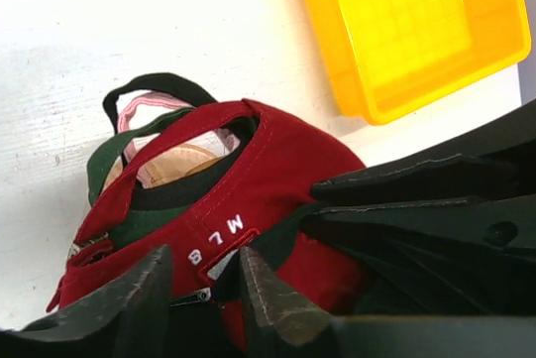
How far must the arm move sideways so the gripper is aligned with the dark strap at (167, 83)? left 0.8 inches
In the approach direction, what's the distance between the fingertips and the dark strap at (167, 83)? 3.5 inches
